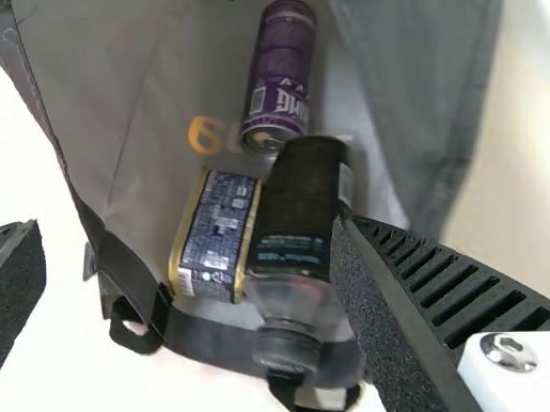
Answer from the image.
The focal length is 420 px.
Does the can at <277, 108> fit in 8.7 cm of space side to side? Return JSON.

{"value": true}

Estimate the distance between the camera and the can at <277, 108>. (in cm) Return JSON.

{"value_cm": 32.7}

